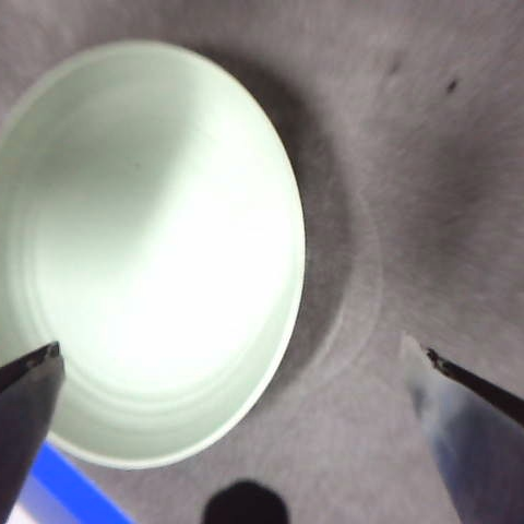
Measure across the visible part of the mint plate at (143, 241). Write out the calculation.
True size ≈ 19.6 cm
Edges: (121, 468), (154, 43)
Size in pixels = √((154 − 121)² + (468 − 43)²) = 426 px
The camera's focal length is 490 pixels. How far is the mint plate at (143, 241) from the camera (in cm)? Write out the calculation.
Depth = focal length × true size ÷ size in pixels = 490 × 19.6 ÷ 426 = 22.5 cm
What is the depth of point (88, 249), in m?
0.267
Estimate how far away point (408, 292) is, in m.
0.198
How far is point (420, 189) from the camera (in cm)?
19.7
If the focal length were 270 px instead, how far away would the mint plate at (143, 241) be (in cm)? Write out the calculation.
Depth = focal length × true size ÷ size in pixels = 270 × 19.6 ÷ 426 = 12.4 cm
